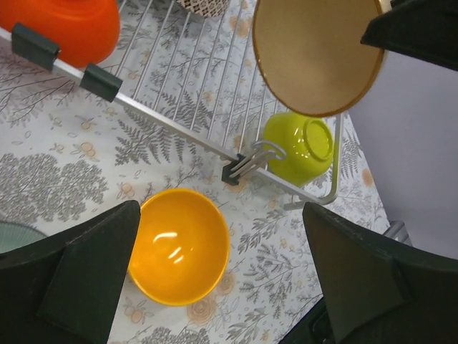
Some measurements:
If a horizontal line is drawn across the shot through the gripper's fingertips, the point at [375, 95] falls above it.
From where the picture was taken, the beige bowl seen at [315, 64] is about 22.5 centimetres away.
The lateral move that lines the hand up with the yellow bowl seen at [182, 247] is 4.5 centimetres to the left.
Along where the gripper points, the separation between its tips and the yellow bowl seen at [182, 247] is 5.6 centimetres.
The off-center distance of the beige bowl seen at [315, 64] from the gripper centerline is 7.5 centimetres to the right.
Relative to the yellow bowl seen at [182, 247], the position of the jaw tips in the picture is higher.
